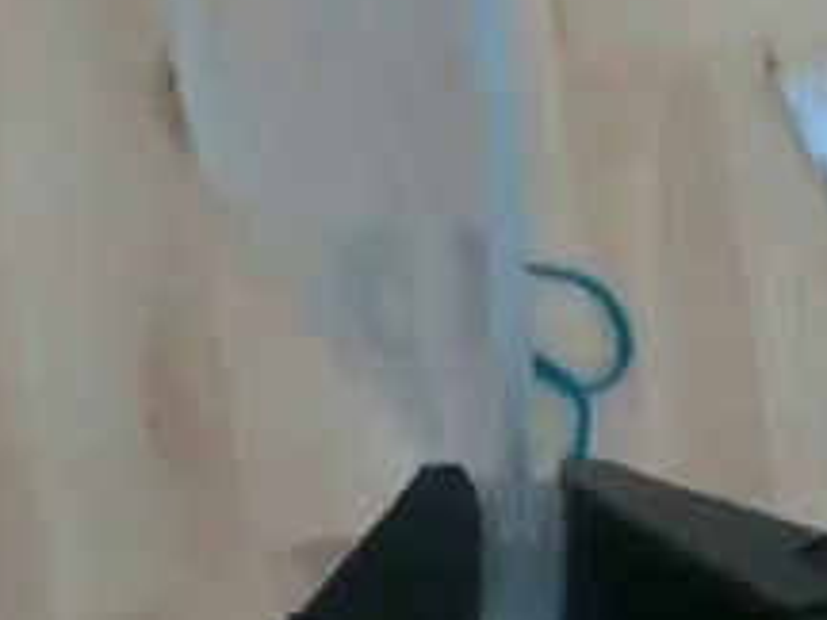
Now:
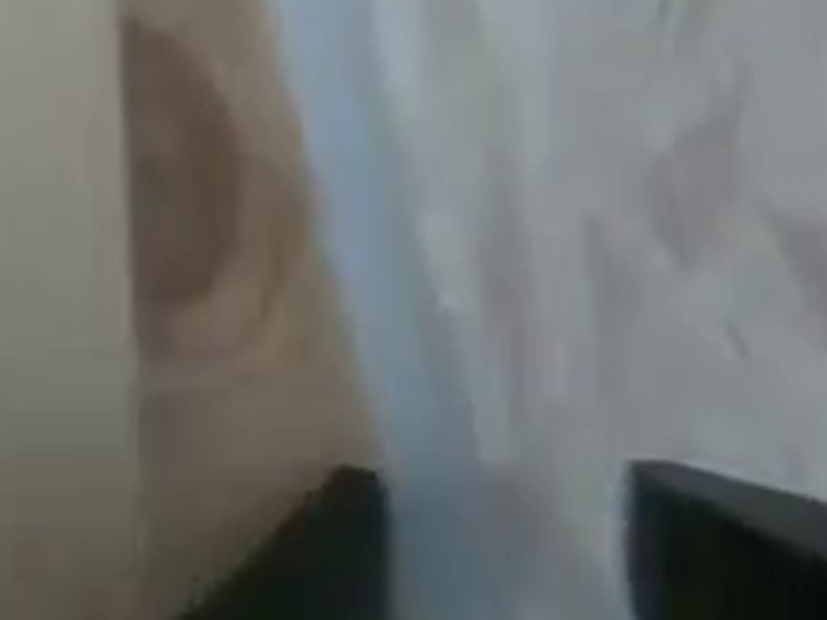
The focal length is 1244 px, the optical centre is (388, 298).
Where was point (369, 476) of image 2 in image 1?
on the gripper
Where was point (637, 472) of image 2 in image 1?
on the gripper
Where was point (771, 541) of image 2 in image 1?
on the gripper
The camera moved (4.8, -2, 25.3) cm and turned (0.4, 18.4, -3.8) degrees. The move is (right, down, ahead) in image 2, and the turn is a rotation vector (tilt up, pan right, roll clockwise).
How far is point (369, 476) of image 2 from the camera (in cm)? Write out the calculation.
Same point in image 1: it moves with the camera, so can't triangulate
Estimated depth ≈ 10.6 cm
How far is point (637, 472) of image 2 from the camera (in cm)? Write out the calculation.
Same point in image 1: it moves with the camera, so can't triangulate
Estimated depth ≈ 10.7 cm
